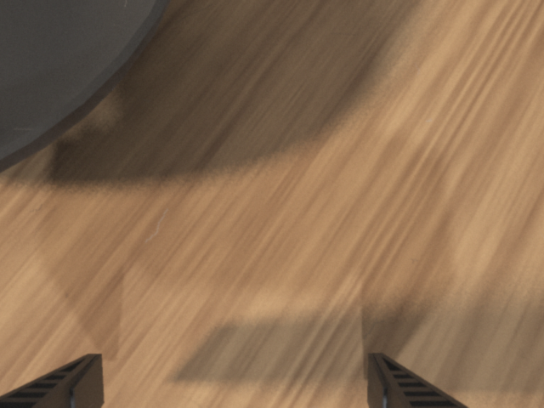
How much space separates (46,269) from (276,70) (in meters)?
0.096

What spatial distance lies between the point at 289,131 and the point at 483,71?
0.067 meters

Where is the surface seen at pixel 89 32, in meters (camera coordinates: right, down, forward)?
(-0.064, -0.060, 0.176)

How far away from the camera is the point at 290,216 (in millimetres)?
148

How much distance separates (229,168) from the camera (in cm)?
15.6

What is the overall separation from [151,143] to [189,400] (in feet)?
0.260

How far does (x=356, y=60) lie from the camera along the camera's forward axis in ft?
0.554

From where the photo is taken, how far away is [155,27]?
0.133m

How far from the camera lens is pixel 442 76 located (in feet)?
0.538

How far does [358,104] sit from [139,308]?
0.092 metres

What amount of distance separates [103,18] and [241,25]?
4.9 cm

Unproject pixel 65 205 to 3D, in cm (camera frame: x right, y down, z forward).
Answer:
(-6.3, 0.0, 15.5)

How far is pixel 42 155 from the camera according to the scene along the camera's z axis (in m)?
0.163

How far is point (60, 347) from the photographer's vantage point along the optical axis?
0.451 ft

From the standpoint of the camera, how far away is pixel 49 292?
5.66 inches

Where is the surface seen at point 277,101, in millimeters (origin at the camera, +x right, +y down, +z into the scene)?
(2, -34, 164)

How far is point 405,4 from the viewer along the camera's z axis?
0.581 ft
